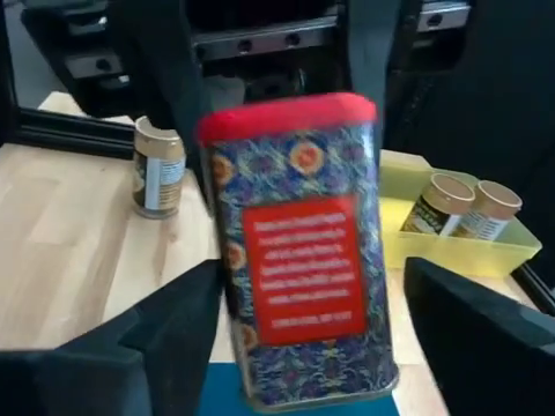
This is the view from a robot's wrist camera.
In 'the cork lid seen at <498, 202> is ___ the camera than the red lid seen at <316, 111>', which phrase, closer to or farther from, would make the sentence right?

farther from

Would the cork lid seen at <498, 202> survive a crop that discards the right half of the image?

no

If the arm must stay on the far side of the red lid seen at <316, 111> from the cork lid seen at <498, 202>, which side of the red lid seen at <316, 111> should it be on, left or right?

left

